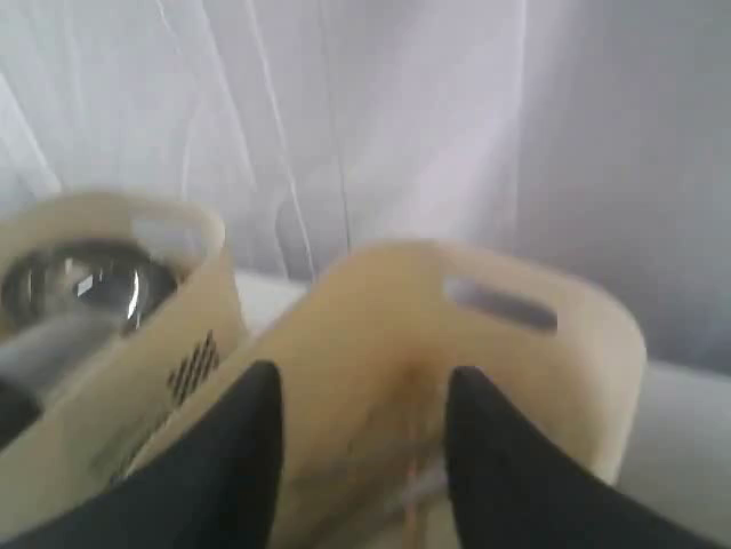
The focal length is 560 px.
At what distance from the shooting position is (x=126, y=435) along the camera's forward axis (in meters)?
0.327

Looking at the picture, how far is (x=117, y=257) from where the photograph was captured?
44.7 cm

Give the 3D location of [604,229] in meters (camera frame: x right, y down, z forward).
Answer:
(0.192, -0.019, 0.451)

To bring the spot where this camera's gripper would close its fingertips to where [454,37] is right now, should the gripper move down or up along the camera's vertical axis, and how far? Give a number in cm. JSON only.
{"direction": "up", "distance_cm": 18.3}

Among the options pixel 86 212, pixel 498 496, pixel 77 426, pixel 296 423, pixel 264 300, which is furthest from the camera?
pixel 264 300

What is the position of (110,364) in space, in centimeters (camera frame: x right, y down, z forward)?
(-13.1, 5.7, 29.2)

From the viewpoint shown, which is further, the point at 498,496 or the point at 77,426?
the point at 77,426

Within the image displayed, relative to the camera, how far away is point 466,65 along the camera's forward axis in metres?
0.407

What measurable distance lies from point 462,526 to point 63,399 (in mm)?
236

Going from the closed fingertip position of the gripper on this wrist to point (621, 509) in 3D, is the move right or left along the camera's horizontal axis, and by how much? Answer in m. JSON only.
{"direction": "right", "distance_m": 0.032}

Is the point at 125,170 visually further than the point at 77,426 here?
Yes

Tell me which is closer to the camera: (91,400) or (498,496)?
(498,496)

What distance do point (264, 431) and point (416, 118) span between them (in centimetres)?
38.3

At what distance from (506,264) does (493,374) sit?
98mm

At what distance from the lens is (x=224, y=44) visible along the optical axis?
18.80 inches

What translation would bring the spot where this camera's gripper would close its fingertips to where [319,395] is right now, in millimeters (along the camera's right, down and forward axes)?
(-28, 58, 238)

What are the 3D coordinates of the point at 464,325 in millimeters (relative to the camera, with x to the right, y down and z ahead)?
(70, 51, 395)

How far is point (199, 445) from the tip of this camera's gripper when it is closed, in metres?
0.045

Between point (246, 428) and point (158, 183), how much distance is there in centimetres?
59.1

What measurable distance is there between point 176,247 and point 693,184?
1.290 ft

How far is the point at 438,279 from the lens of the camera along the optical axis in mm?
381

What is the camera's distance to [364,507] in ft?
1.222

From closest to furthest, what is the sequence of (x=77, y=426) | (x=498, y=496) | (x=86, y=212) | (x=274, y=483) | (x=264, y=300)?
(x=498, y=496) < (x=274, y=483) < (x=77, y=426) < (x=86, y=212) < (x=264, y=300)

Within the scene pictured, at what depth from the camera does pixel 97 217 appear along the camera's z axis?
0.446 meters

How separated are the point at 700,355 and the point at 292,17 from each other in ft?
1.477

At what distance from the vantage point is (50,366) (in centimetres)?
30.7

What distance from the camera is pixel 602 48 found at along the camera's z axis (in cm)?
36.5
